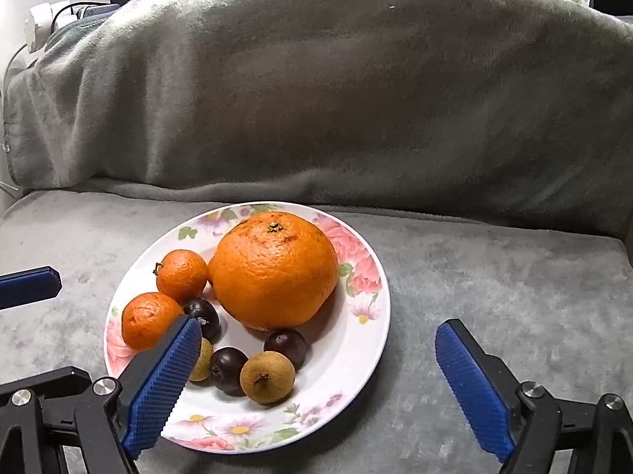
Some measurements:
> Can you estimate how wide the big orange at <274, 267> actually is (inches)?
2.7 inches
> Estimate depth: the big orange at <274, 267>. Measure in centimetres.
16.3 centimetres
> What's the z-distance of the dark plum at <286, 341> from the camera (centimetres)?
17.0 centimetres
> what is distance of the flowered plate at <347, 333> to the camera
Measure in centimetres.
17.5 centimetres
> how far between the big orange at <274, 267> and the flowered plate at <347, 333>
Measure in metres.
0.056 metres
